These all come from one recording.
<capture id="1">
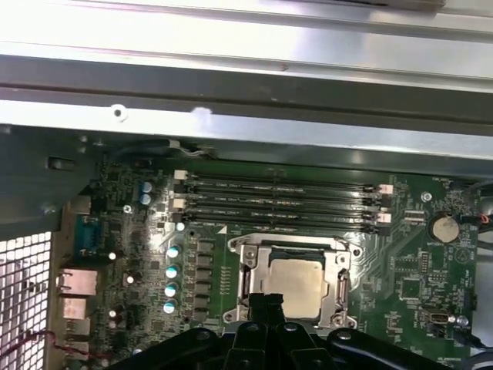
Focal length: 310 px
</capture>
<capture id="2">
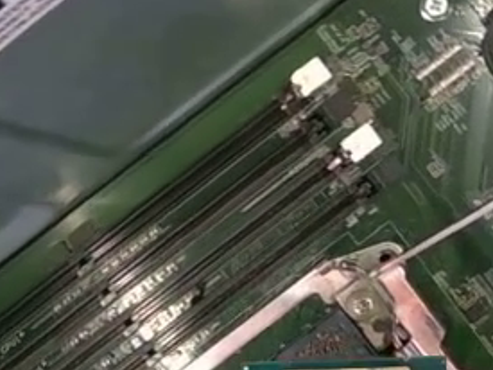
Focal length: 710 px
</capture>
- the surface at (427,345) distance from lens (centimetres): 18
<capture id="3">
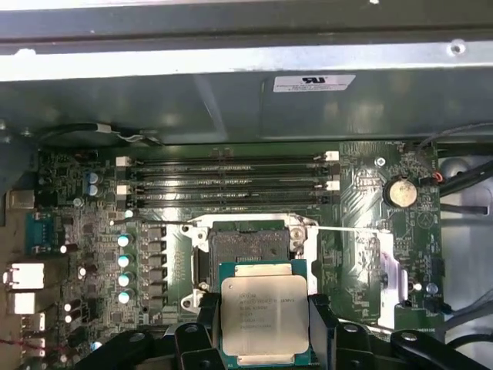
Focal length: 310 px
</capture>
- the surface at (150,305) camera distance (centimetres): 23
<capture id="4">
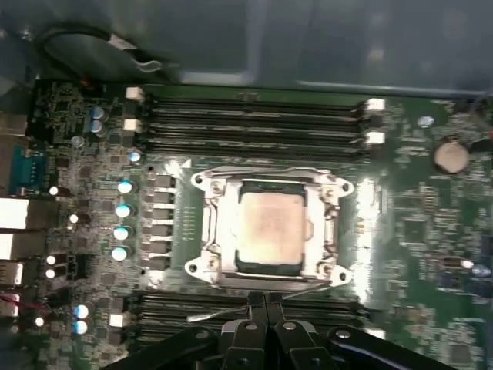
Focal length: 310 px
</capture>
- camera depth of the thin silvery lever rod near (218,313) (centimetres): 19
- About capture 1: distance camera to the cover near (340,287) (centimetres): 23
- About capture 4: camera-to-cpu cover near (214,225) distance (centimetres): 19
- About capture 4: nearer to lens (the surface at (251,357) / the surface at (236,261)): surface at (251,357)
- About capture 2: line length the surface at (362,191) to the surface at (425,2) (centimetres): 5
